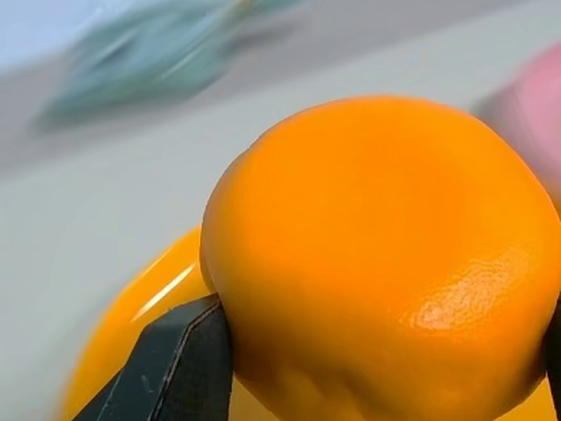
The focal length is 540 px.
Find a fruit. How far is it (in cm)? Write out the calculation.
Pixel: (384, 244)
Edge pixels: (231, 324), (557, 215)
Size in pixels = sqrt((557 - 231)^2 + (324 - 215)^2) = 344 px
Physical size ≈ 5.9 cm
Depth = focal length * physical size / size in pixels = 540 * 5.9 / 344 = 9.3 cm
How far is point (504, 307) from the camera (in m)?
0.083
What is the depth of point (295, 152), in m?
0.099
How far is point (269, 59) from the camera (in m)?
0.398
